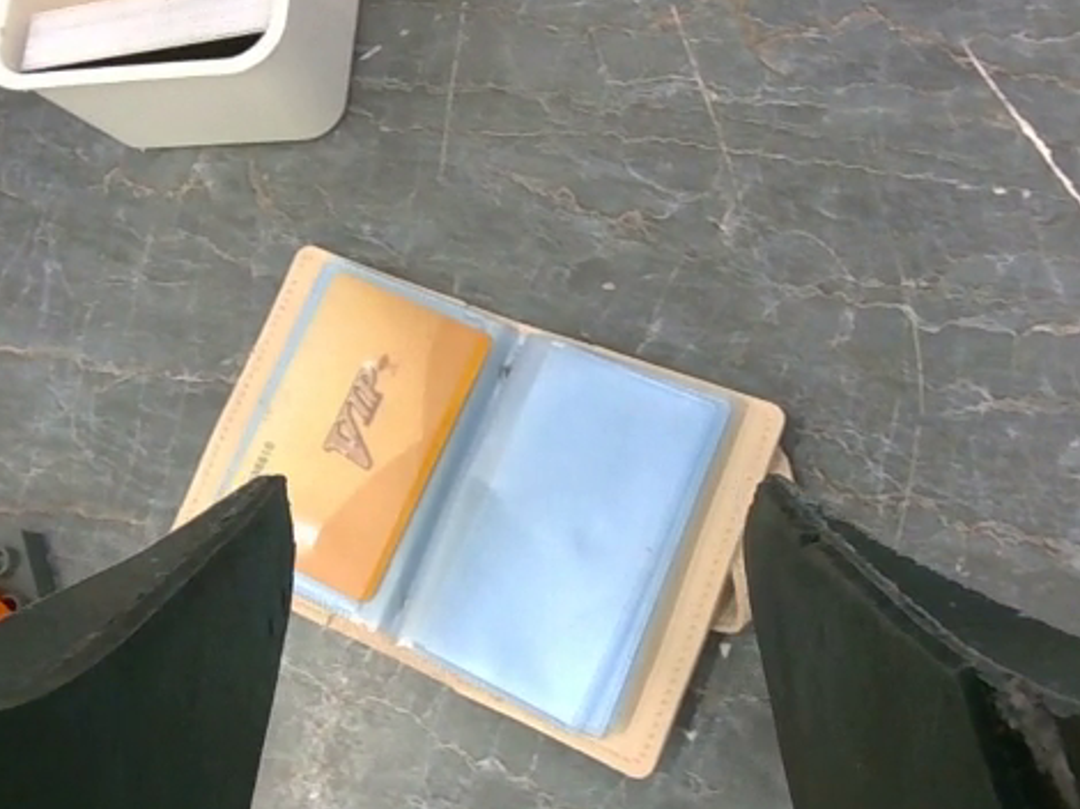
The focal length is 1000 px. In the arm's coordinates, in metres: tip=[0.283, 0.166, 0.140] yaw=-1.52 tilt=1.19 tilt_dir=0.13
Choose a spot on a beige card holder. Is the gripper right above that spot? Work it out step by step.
Beige card holder: at (706, 596)
Where the gripper would land: (614, 573)
Error right in the image ~ 0.024 m
Error up in the image ~ -0.006 m
Image right, in the arm's axes = (cos(yaw), sin(yaw)) = (cos(-1.52), sin(-1.52)) = (0.051, -0.999)
Image up, in the arm's axes = (-sin(yaw), cos(yaw)) = (0.999, 0.051)
Move = error right * image right + error up * image up = 0.024 * (0.051, -0.999) + (-0.006) * (0.999, 0.051) = (-0.005, -0.024) m
Target = tip + move = (0.283, 0.166) + (-0.005, -0.024) = (0.278, 0.142) m
Distance to move = sqrt((-0.005)**2 + (-0.024)**2) = 0.025 m
Lined up (within 0.02 m)? 0.025 >= 0.02, so no
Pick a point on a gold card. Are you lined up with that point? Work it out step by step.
Gold card: at (387, 361)
Where the gripper would land: (614, 573)
Error right in the image ~ -0.066 m
Error up in the image ~ 0.063 m
Image right, in the arm's axes = (cos(yaw), sin(yaw)) = (cos(-1.52), sin(-1.52)) = (0.051, -0.999)
Image up, in the arm's axes = (-sin(yaw), cos(yaw)) = (0.999, 0.051)
Move = error right * image right + error up * image up = -0.066 * (0.051, -0.999) + 0.063 * (0.999, 0.051) = (0.060, 0.069) m
Target = tip + move = (0.283, 0.166) + (0.060, 0.069) = (0.343, 0.235) m
Distance to move = sqrt(0.060**2 + 0.069**2) = 0.091 m
Lined up (within 0.02 m)? 0.091 >= 0.02, so no
